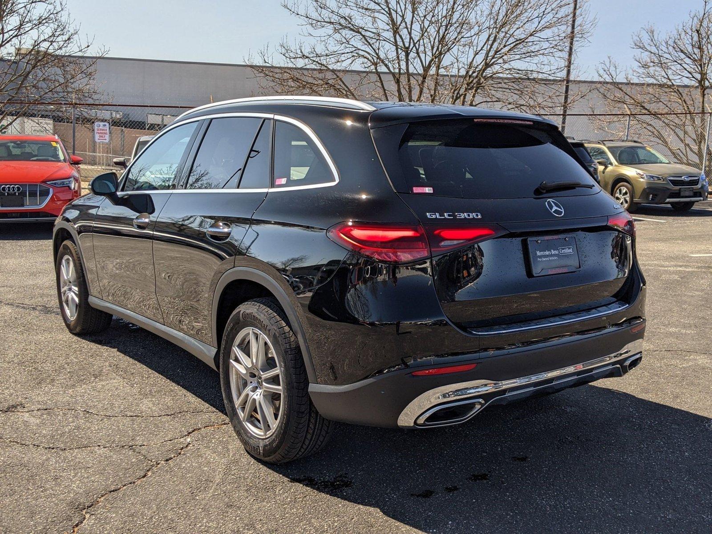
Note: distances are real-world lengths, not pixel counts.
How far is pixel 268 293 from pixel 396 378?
872 mm

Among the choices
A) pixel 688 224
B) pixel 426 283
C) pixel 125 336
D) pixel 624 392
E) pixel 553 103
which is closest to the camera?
pixel 426 283

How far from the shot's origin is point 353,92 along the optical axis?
18766 millimetres

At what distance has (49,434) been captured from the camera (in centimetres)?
375

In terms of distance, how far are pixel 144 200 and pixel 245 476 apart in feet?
6.47

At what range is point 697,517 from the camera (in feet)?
9.74

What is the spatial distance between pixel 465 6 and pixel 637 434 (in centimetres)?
1637

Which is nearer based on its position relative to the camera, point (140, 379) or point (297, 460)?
point (297, 460)

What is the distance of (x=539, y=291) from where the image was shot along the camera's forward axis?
314cm

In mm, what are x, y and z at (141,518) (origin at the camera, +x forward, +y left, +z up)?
(2943, 887, -1037)

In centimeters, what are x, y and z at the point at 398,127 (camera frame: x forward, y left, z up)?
(320, -19, 63)

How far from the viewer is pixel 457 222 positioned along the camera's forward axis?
2.95 meters

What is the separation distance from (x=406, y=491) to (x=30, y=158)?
1149cm

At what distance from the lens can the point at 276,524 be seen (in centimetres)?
291

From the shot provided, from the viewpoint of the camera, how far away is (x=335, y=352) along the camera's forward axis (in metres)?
2.95

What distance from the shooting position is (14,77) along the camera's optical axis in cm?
1873

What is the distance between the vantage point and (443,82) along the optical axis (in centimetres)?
1927

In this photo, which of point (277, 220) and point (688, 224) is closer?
point (277, 220)

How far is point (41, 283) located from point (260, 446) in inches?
203

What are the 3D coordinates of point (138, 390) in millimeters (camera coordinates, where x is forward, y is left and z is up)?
(4434, 1355, -768)

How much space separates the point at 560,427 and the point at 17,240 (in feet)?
31.8

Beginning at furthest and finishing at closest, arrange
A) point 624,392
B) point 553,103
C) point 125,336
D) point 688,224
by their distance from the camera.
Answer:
point 553,103 > point 688,224 > point 125,336 > point 624,392

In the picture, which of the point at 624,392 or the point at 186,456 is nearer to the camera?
the point at 186,456
